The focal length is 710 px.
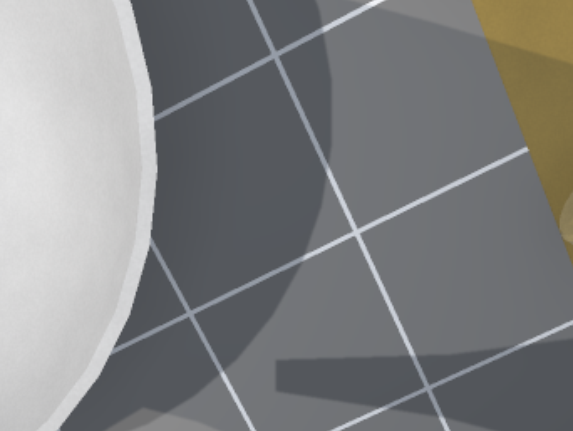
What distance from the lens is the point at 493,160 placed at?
200 mm

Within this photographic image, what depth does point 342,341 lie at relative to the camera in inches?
8.05

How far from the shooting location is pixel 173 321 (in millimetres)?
199

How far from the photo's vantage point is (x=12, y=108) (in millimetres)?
181
